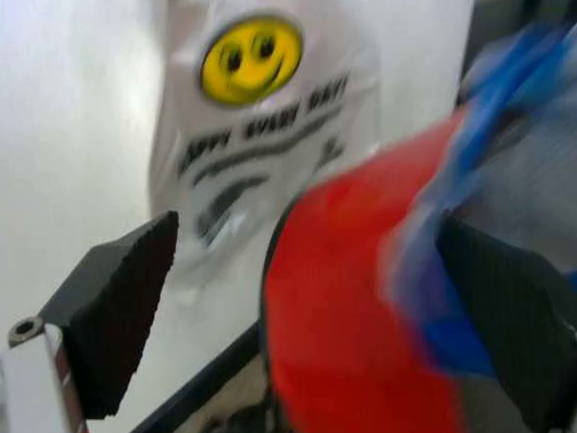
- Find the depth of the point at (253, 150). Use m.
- 0.381 metres
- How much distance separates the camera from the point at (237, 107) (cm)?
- 34.8 centimetres
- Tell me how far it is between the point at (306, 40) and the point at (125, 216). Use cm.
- 23.3 centimetres
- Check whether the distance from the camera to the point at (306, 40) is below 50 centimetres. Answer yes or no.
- yes
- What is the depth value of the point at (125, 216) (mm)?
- 331 millimetres
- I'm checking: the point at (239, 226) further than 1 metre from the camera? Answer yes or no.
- no
